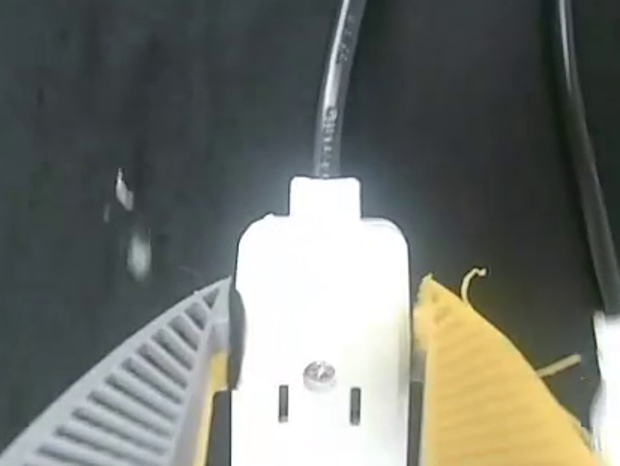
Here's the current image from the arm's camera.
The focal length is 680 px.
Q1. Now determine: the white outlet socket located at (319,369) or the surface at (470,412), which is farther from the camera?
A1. white outlet socket located at (319,369)

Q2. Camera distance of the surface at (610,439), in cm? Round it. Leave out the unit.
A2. 16

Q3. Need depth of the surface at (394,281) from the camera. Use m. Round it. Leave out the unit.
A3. 0.13

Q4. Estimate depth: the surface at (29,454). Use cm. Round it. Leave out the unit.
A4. 9

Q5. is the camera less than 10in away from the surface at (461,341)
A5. Yes

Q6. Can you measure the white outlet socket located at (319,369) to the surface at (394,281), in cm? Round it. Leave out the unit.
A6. 2

